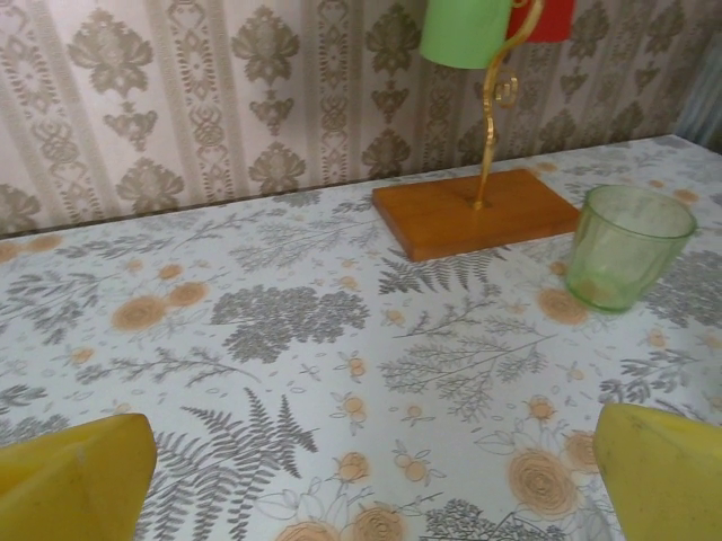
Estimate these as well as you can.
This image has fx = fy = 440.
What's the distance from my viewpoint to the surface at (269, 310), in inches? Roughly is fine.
Close to 15 inches.
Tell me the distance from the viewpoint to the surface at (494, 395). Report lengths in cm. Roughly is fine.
That's 32 centimeters.
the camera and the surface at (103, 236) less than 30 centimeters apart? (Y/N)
N
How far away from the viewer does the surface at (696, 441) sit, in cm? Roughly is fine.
Estimated at 7 centimeters.
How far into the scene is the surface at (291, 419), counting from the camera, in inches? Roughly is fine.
The depth is 12 inches.
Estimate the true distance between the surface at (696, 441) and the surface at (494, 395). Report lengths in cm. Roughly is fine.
Straight line: 26 centimeters.
